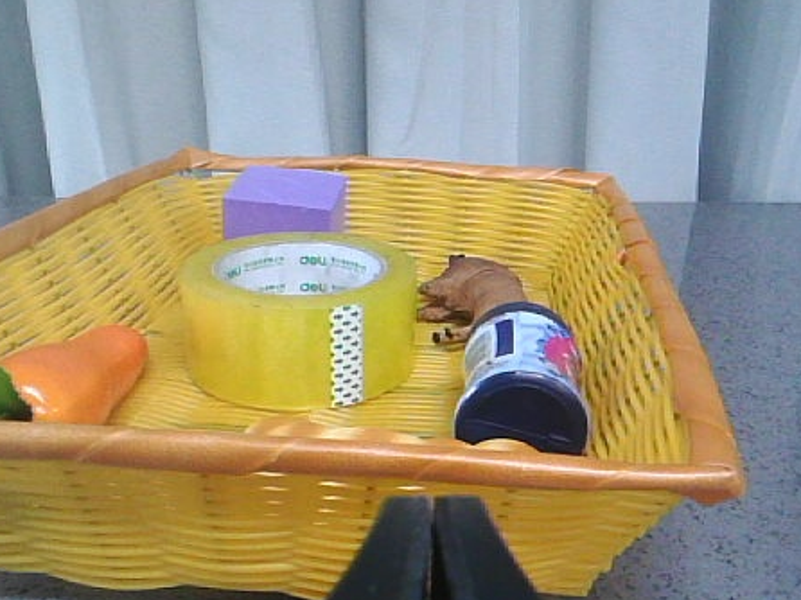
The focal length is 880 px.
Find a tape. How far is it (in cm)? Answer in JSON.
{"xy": [299, 320], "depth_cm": 36.7}
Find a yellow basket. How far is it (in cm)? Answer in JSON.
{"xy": [167, 496], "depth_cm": 23.2}
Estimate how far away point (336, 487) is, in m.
0.224
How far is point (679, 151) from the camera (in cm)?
72.1
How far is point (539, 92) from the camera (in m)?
0.719
